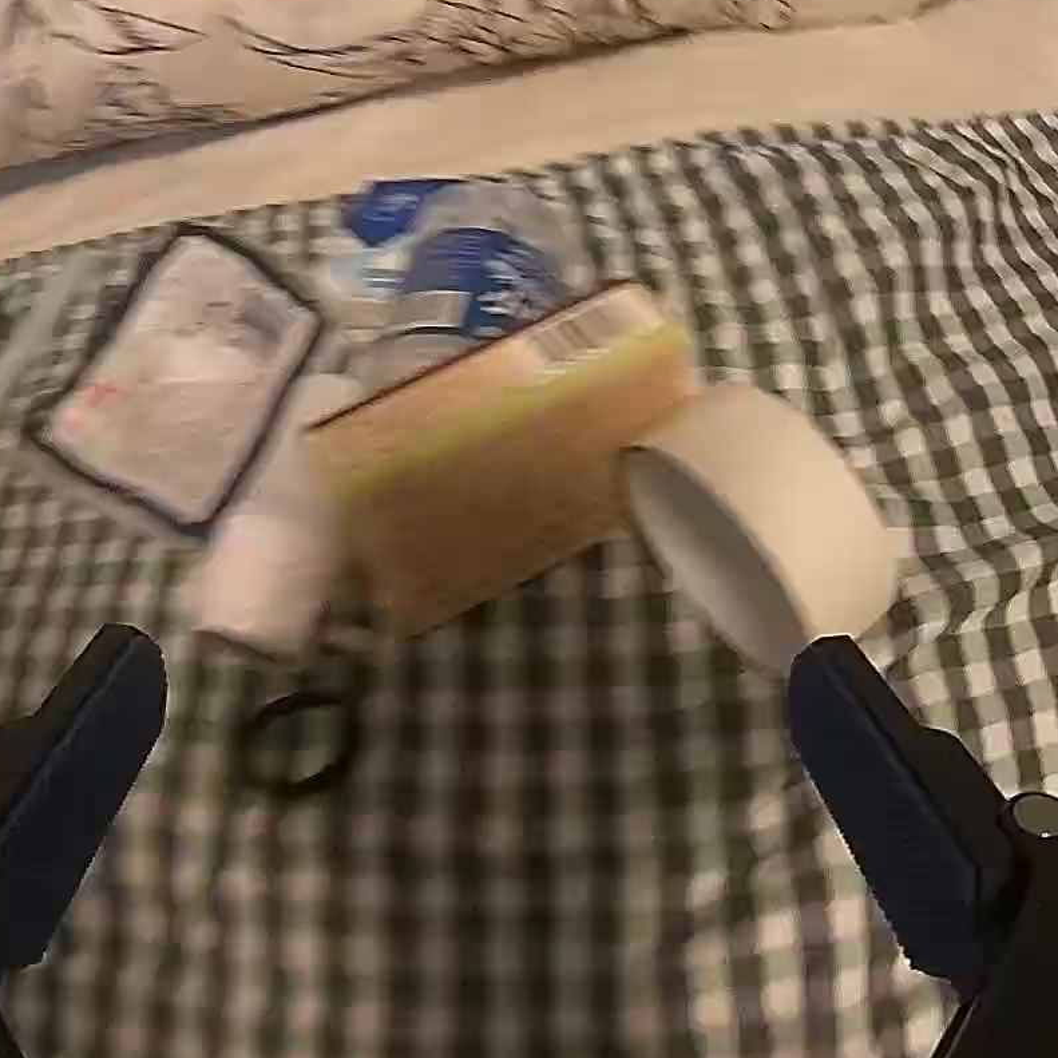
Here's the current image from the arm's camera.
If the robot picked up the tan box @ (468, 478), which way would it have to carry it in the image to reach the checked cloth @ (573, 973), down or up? Down
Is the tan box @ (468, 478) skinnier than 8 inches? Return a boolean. True
